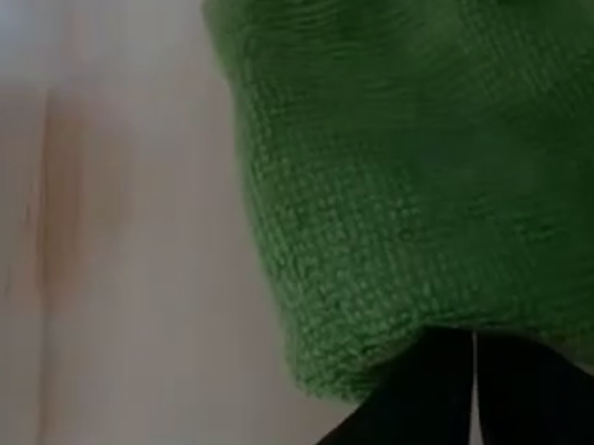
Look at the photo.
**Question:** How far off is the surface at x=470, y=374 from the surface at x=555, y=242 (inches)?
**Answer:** 1.1 in

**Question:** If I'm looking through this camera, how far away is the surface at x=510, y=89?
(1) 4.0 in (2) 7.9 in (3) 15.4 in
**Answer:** 1

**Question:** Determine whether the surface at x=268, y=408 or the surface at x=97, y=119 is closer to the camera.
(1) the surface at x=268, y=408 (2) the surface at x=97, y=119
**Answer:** 1

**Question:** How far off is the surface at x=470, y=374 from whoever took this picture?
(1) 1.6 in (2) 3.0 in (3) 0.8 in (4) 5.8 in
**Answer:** 2

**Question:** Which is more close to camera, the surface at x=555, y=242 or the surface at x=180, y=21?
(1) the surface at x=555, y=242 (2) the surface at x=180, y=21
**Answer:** 1

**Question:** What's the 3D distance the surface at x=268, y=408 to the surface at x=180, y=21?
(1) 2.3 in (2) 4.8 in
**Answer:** 2

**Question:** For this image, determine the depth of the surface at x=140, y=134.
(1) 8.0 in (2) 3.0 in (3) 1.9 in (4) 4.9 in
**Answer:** 1

